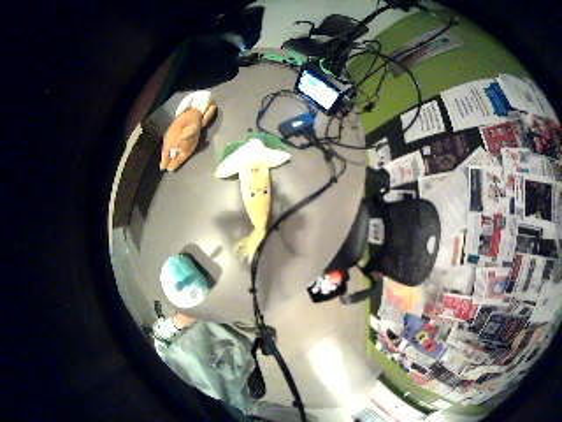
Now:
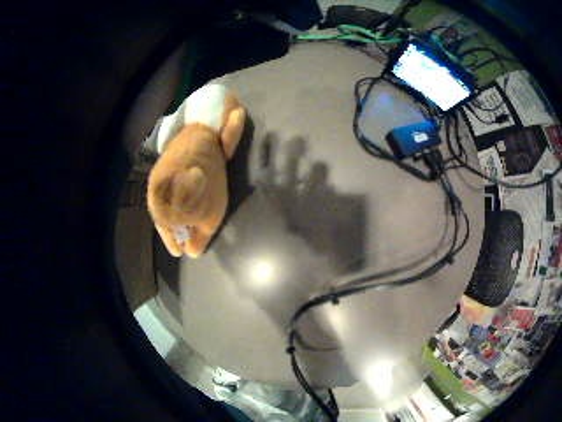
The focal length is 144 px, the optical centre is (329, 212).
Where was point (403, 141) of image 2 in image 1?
[279, 124]
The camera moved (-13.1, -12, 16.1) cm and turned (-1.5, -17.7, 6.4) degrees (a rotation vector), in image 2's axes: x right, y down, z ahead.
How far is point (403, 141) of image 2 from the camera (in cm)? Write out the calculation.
Same point in image 1: (279, 124)
Lens distortion: too large to triangulate
Depth by eye ~ 13.7 cm
